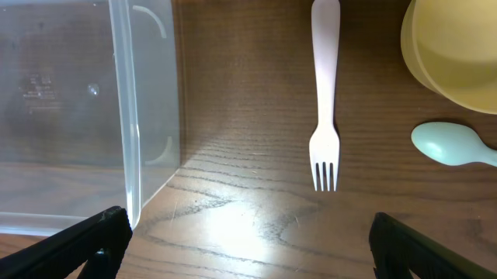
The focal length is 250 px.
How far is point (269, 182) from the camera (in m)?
0.237
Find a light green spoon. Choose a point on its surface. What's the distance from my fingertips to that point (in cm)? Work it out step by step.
Where the fingertips would meet: at (245, 230), depth ≈ 9.5 cm
Light green spoon: at (447, 142), depth ≈ 20.1 cm
Forward = object depth - fingertip depth = 20.1 - 9.5 = 10.6 cm
Right of the fingertips ≈ 16.2 cm
Down from the fingertips ≈ -3.2 cm
Distance = sqrt(forward^2 + right^2 + down^2) = sqrt(10.6^2 + 16.2^2 + (-3.2)^2) = 19.6 cm
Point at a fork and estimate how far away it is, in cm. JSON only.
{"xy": [324, 140], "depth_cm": 21.7}
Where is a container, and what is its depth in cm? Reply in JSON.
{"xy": [90, 115], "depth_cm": 25.0}
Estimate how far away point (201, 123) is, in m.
0.236
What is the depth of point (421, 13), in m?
0.191
